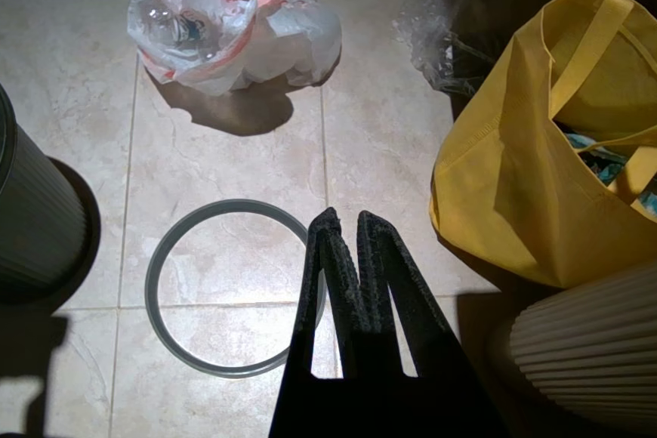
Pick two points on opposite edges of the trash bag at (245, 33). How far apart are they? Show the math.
Actual span ≈ 38.4 cm
Edge pixels: (129, 33), (340, 33)
Span in the image = 340 − 129 = 211 px
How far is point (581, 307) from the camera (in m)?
0.580
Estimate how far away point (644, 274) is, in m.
0.475
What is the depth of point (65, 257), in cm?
73.0
